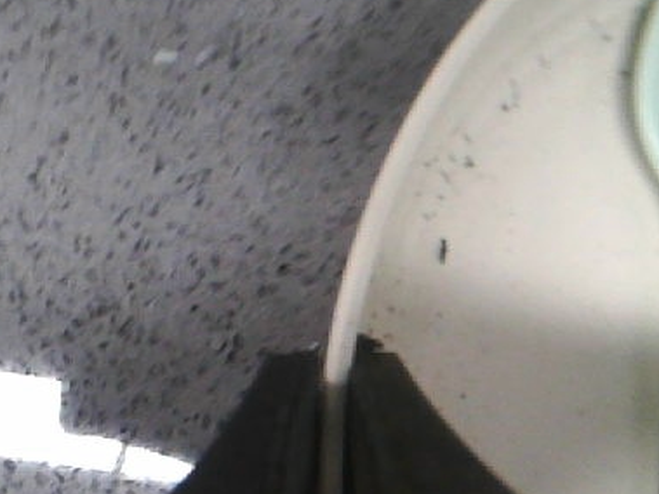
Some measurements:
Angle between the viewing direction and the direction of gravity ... 3 degrees
